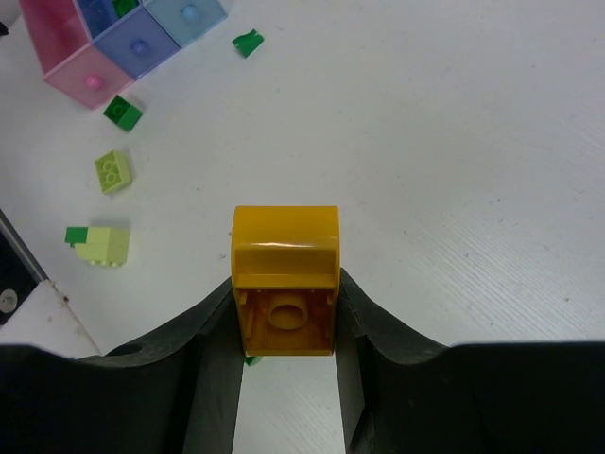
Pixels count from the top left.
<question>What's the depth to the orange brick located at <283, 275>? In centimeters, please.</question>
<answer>I'd say 11.6 cm.</answer>
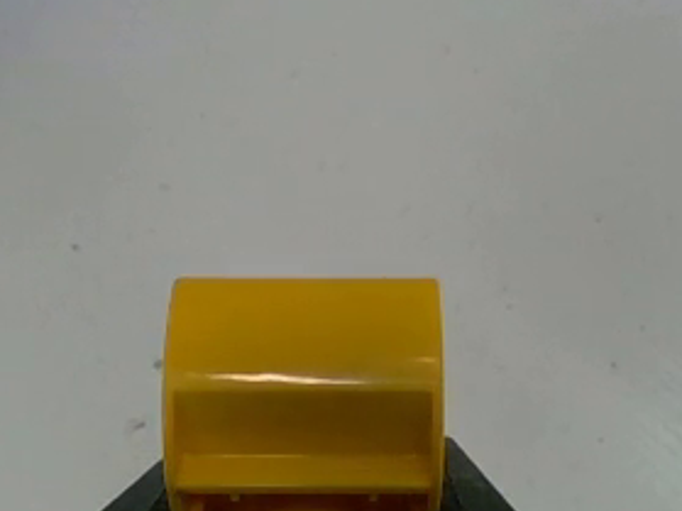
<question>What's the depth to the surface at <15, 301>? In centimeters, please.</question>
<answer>I'd say 43.5 cm.</answer>
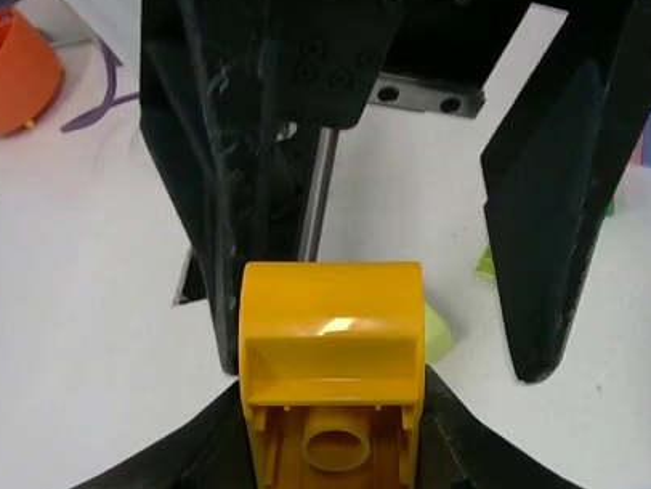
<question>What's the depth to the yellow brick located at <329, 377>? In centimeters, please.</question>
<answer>I'd say 11.4 cm.</answer>
